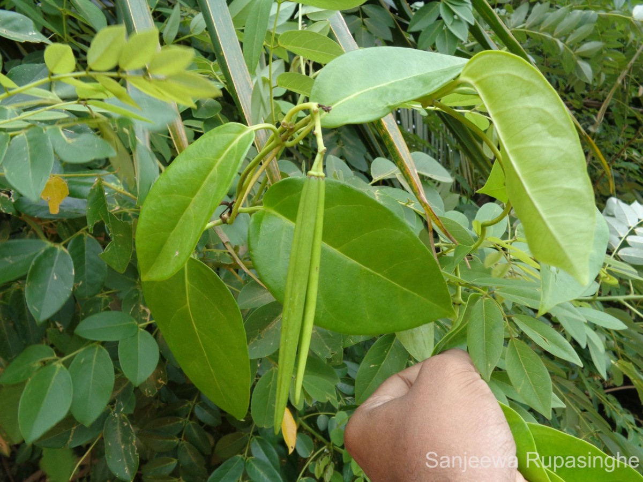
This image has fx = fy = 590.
The pair of seed pods appears at a camera distance of 30 centimeters.
Ranking the dark green leaf at (x=352, y=262) and the large glossy green leaf at (x=539, y=158) by depth, the farther comes out as the dark green leaf.
The spot at (x=435, y=412) has a depth from the camera of 43 centimeters.
Along the camera's viewing axis, the spot at (x=63, y=275) is 48 centimeters out.
The depth at the spot at (x=518, y=372) is 48 centimeters.
The spot at (x=94, y=149) is at a depth of 38 centimeters.
